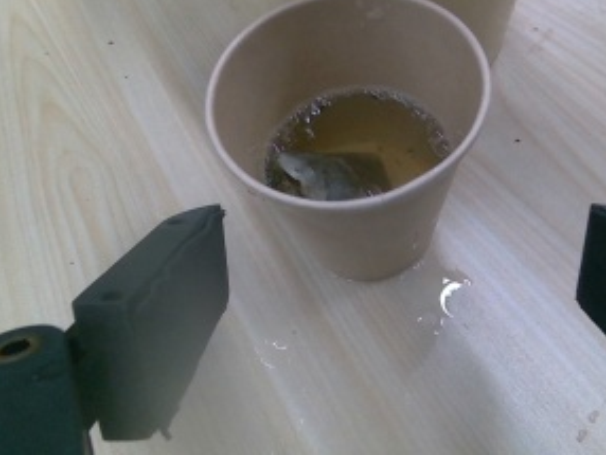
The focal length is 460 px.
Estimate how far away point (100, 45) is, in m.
0.257
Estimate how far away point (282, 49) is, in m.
0.142
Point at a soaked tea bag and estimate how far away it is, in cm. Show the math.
Location: (329, 176)
Edge pixels: (289, 176), (386, 176)
Size in pixels = 386 - 289 = 97 px
True size ≈ 3.2 cm
Distance from the camera = focal length * true size / size in pixels = 460 * 3.2 / 97 = 15.2 cm
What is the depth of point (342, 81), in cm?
16.1
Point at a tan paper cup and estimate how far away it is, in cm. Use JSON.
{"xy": [350, 37], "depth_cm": 14.7}
